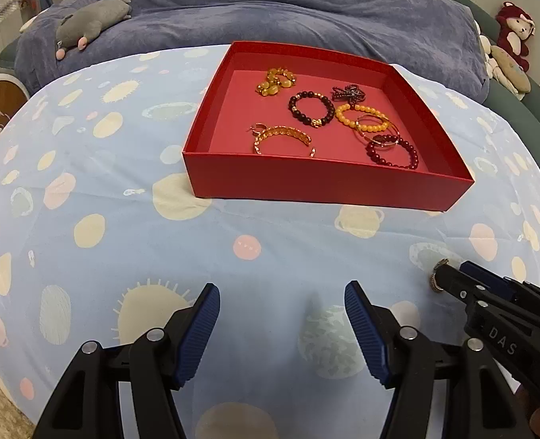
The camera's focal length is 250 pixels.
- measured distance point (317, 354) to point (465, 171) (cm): 20
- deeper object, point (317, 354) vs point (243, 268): point (243, 268)
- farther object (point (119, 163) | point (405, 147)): point (405, 147)
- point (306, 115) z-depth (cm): 26
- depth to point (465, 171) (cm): 17
